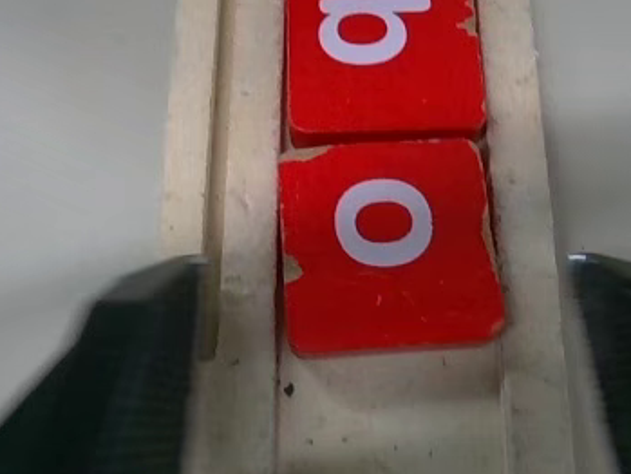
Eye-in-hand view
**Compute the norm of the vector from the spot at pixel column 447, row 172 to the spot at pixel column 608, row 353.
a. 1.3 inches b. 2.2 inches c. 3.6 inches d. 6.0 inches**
a

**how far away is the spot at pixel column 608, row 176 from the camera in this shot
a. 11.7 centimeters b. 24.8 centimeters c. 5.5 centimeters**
a

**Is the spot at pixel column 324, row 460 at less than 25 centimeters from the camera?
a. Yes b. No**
a

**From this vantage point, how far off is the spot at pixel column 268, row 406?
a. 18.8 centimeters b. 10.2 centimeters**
b

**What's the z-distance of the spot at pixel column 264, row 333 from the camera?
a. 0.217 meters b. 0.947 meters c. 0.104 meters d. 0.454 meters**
c

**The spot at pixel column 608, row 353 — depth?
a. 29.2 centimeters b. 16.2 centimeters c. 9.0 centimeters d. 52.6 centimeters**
c

